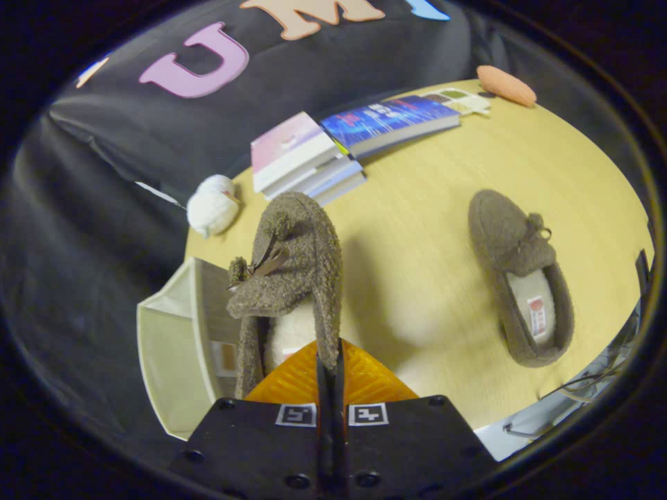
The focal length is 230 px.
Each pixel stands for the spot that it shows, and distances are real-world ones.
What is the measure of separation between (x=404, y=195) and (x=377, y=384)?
33.5cm

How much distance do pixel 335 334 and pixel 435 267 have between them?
0.222 metres

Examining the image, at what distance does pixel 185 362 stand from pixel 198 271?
23.5 cm

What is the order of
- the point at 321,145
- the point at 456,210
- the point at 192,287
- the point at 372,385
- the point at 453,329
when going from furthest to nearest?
the point at 321,145
the point at 456,210
the point at 453,329
the point at 192,287
the point at 372,385

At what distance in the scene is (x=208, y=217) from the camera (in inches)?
18.19

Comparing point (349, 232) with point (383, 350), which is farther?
point (349, 232)

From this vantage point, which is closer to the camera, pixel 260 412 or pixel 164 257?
pixel 260 412

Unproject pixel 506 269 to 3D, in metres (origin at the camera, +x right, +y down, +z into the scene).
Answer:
(0.178, 0.020, 0.186)

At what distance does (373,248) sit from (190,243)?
56.9cm

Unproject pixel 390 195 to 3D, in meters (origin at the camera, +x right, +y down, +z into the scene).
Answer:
(0.096, -0.106, 0.365)

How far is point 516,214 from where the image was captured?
0.665 feet

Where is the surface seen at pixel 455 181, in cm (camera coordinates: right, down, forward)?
(20.1, -13.2, 32.4)

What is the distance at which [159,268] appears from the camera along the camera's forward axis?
0.582m

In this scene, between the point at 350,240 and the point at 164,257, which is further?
the point at 164,257

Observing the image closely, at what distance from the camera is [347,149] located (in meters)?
0.364

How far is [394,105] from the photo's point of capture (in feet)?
1.377

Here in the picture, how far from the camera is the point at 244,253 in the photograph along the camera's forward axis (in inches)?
18.36

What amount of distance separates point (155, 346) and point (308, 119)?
59.4cm

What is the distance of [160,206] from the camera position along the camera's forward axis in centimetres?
64.9

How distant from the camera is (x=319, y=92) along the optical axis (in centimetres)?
59.4

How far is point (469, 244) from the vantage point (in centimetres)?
27.8

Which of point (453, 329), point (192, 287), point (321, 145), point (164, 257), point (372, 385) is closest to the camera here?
point (372, 385)

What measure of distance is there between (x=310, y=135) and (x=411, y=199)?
237 mm
